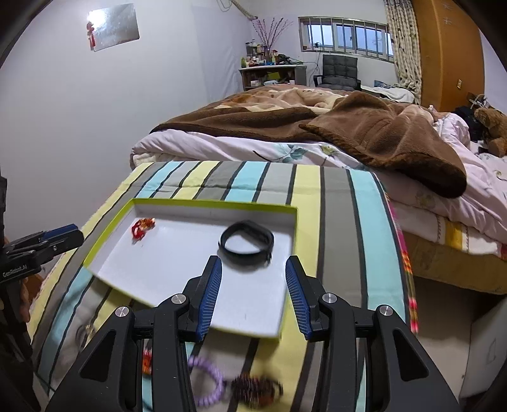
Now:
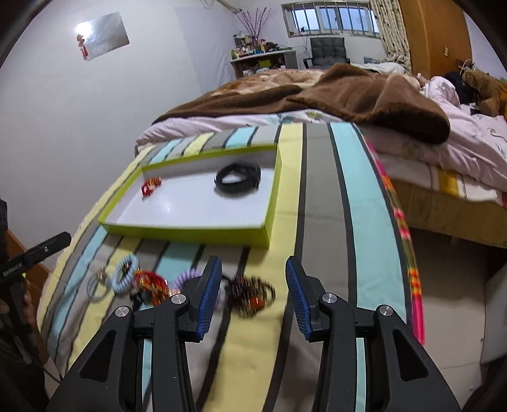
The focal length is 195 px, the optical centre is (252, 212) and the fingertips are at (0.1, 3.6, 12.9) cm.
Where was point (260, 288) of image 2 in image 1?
[268, 387]
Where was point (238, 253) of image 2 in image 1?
[245, 344]
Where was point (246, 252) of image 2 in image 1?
[254, 344]
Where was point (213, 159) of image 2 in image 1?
[217, 209]
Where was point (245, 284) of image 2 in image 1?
[252, 383]
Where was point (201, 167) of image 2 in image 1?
[202, 215]
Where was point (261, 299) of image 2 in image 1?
[269, 398]
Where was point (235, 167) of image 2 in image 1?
[243, 227]
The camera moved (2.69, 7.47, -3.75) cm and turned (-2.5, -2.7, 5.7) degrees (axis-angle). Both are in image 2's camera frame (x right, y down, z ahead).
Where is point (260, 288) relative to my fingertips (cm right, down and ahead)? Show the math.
In image 1: (268, 387)
Lens distortion: too large to triangulate
Estimated depth ~ 15.2 cm
Right of the camera ~ 0.7 cm
Down from the camera ~ 6.2 cm
From the fingertips = (right, down, depth) - fingertips = (0.7, 6.2, 15.2) - (0.1, 3.6, 12.9) = (0.6, 2.6, 2.3) cm
Between the fingers? no
